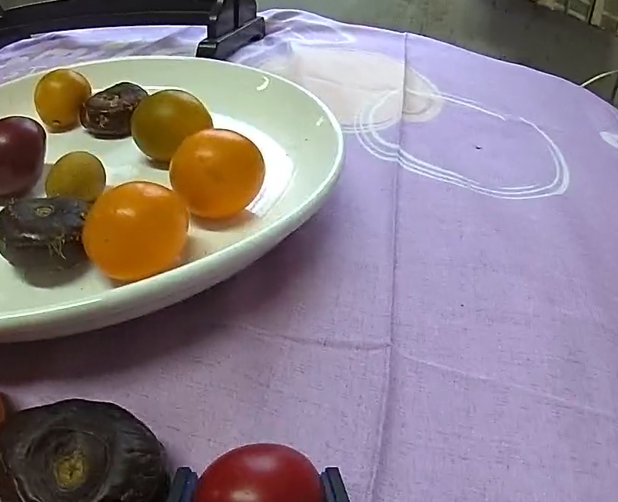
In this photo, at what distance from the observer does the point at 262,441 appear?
130 millimetres

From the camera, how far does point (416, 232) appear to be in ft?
0.71

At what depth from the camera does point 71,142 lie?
0.26 m

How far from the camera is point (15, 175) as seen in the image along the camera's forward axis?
192 mm

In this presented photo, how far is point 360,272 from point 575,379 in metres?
0.10

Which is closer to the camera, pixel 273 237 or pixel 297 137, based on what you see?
pixel 273 237

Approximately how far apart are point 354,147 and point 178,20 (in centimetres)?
28.6

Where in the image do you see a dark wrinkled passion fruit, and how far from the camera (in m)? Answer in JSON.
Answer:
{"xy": [81, 477], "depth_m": 0.092}

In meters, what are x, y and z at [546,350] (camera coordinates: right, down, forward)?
(0.095, 0.034, 0.168)

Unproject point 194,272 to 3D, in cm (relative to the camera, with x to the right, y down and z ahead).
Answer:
(-3.2, 0.6, 13.2)

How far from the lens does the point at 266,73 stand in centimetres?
28.5

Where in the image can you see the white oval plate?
(296,177)

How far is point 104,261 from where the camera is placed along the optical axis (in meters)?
0.15

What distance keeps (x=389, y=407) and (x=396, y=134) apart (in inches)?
7.79

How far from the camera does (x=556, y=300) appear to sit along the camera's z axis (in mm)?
191

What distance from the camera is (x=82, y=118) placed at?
0.26 meters

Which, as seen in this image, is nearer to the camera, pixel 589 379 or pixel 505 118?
pixel 589 379

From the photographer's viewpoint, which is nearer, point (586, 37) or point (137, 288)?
point (137, 288)

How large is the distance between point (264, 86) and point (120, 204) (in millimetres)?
159
